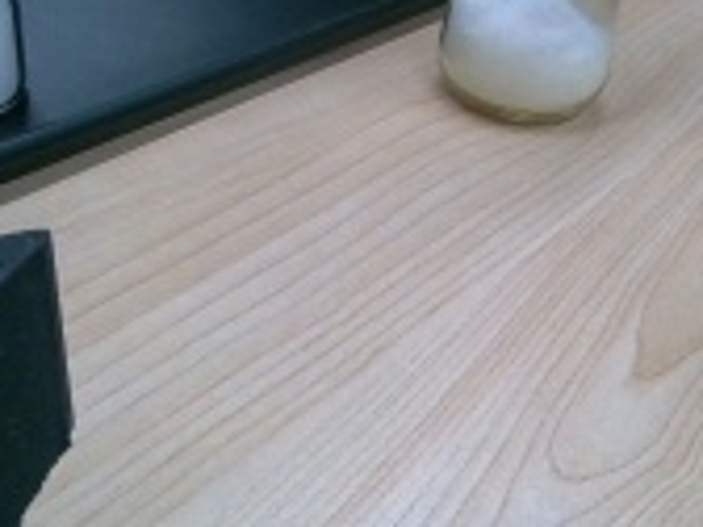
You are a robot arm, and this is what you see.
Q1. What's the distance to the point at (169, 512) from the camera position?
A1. Approximately 19.5cm

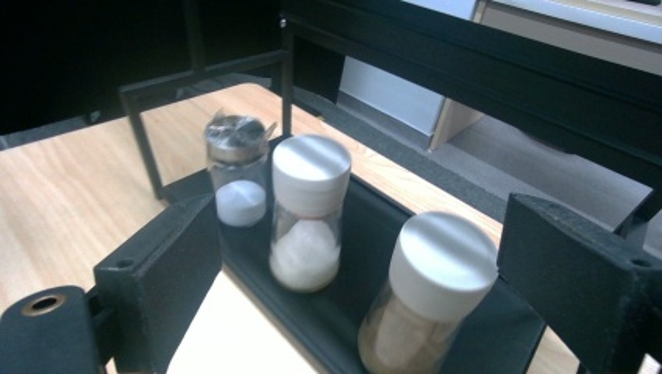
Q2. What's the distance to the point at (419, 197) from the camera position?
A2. Approximately 46.1cm

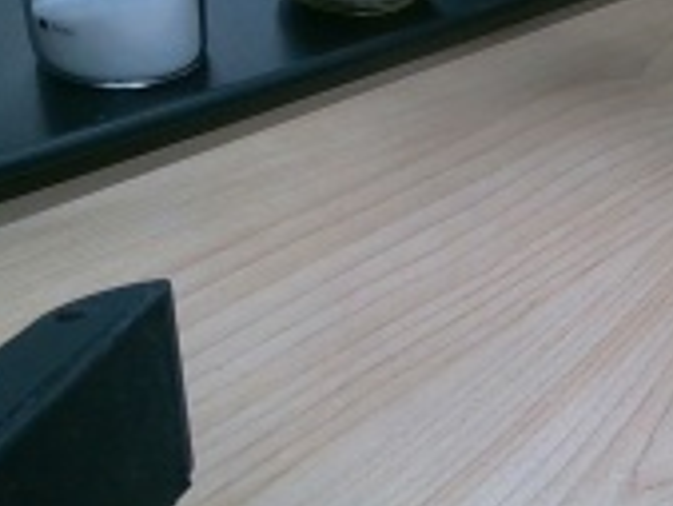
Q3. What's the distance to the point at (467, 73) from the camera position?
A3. Approximately 35.6cm

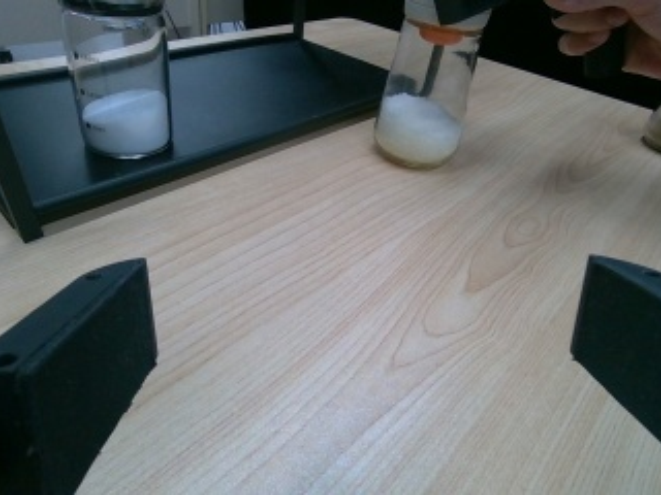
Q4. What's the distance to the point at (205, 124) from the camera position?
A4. Approximately 33.2cm

